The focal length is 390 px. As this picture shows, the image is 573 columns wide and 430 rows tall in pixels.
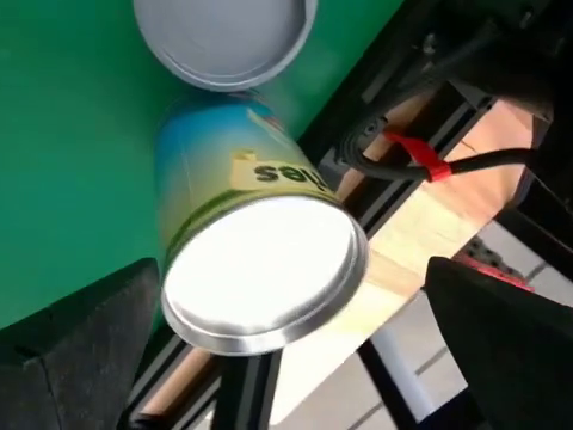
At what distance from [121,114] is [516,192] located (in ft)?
0.886

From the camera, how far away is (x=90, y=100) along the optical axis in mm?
170

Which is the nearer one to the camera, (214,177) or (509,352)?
(509,352)

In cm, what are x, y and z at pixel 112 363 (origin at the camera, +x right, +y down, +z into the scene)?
(-3.6, 3.1, 7.9)

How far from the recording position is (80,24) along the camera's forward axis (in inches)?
5.93

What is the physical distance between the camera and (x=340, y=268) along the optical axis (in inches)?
5.56

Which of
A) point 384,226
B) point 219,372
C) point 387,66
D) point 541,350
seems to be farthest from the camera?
point 219,372

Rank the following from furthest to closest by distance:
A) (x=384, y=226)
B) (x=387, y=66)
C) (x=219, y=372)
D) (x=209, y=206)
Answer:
(x=219, y=372) → (x=384, y=226) → (x=387, y=66) → (x=209, y=206)

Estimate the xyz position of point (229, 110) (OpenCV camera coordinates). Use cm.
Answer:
(-2.3, -4.2, 15.7)

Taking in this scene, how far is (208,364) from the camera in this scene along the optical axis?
311 millimetres

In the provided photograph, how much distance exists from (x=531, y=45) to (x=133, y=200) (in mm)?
194

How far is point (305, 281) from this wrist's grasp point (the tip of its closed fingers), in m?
0.030

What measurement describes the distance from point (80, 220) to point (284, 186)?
0.143 m

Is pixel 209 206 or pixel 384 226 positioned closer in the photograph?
pixel 209 206

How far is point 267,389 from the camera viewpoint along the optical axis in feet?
0.647

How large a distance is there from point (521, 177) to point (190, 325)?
9.96 inches

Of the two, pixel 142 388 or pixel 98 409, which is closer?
pixel 98 409

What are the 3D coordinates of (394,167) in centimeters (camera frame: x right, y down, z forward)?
(5.5, -2.4, 20.4)

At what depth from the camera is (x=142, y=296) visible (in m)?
0.094

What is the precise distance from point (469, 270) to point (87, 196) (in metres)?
0.182

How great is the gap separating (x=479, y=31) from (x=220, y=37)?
11.7cm

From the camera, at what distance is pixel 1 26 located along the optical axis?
14.3cm

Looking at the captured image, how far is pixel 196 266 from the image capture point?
11.9 cm

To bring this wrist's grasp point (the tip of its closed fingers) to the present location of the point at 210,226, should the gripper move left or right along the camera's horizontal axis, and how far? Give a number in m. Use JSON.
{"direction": "left", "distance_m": 0.026}

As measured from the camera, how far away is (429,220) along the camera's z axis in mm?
282

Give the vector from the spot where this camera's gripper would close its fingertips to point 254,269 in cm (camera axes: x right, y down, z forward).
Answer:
(-1.5, 0.0, 1.9)

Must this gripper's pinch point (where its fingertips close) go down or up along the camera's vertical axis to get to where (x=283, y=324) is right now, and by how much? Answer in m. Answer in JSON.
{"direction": "down", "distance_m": 0.024}
